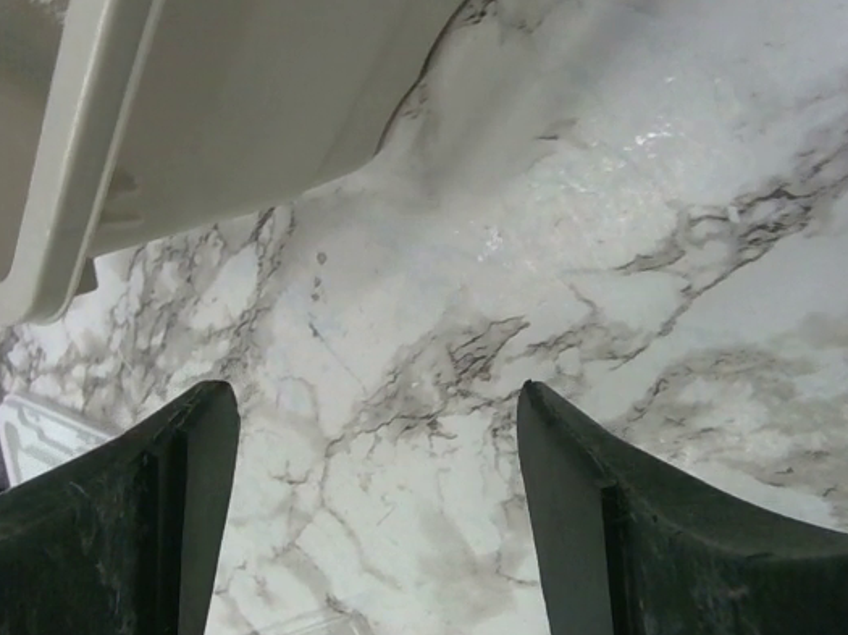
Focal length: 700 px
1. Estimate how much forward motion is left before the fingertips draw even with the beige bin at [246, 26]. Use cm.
6.7 centimetres.
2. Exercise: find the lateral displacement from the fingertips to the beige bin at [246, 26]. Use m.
Left: 0.029 metres.
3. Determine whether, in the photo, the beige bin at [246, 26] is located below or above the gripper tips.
Above.
